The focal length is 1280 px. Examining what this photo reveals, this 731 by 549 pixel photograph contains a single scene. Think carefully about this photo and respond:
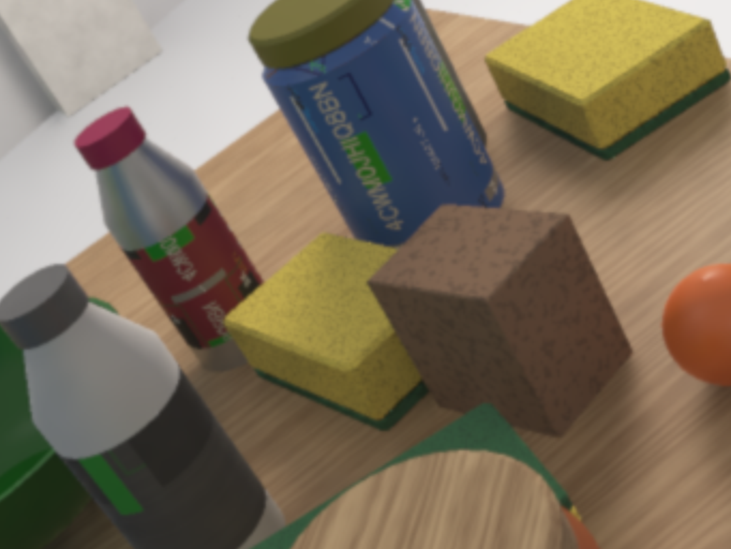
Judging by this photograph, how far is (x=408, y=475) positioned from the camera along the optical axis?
313 mm

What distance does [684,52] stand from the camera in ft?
1.920

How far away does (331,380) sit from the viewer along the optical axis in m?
0.508

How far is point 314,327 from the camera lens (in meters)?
0.523

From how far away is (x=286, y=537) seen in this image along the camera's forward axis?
412 millimetres

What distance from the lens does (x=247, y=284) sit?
0.592 meters

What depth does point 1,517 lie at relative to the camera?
0.491 meters

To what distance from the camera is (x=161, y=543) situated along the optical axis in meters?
0.452
